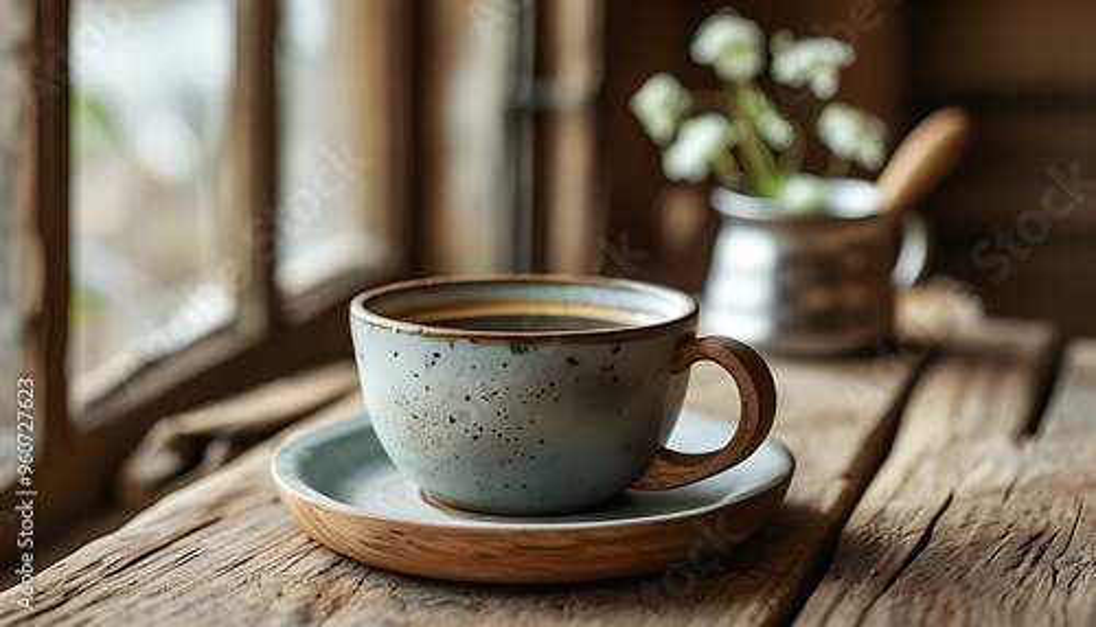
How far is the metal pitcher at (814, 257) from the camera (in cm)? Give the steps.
Edges: (702, 291), (896, 291)
Actual size: about 9.0 cm
Apparent size = 896 - 702 = 194 px
Focal length: about 2200 px
Depth = focal length * actual size / apparent size = 2200 * 9.0 / 194 = 102.1 cm
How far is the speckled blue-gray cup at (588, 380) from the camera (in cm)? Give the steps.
Edges: (360, 388), (775, 388)
Actual size: about 13.2 cm
Apparent size = 775 - 360 = 415 px
Depth = focal length * actual size / apparent size = 2200 * 13.2 / 415 = 70.0 cm
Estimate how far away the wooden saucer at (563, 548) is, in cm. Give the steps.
Edges: (272, 480), (795, 473)
Actual size: about 16.5 cm
Apparent size = sqrt((795 - 272)^2 + (480 - 473)^2) = 523 px
Depth = focal length * actual size / apparent size = 2200 * 16.5 / 523 = 69.4 cm
